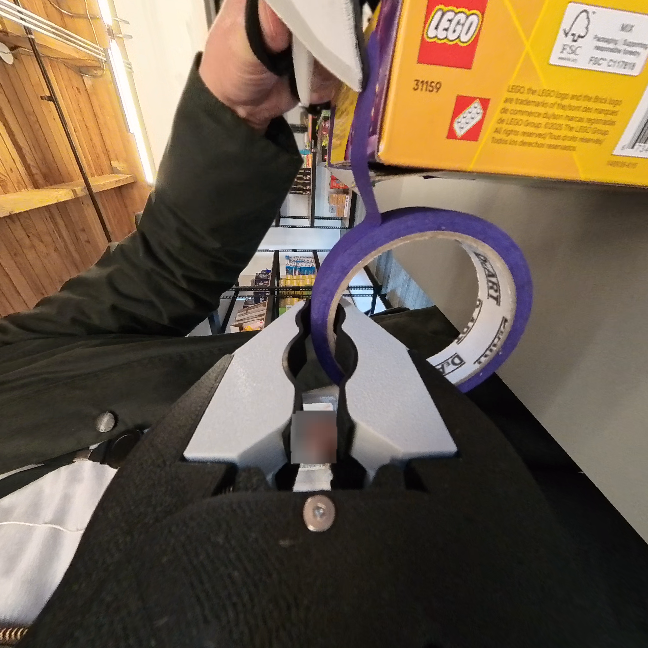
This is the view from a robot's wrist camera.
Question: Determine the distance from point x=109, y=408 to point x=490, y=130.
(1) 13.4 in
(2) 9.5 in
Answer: (1)

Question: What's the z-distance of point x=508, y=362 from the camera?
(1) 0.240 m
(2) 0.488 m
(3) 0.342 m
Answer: (1)

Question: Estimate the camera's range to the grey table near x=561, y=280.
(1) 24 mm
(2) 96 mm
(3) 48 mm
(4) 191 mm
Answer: (4)

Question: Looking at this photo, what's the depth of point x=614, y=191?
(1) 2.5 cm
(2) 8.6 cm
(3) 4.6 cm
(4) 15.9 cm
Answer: (4)

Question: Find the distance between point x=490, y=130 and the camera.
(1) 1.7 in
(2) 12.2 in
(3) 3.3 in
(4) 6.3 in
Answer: (3)

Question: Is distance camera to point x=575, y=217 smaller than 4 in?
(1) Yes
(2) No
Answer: (2)

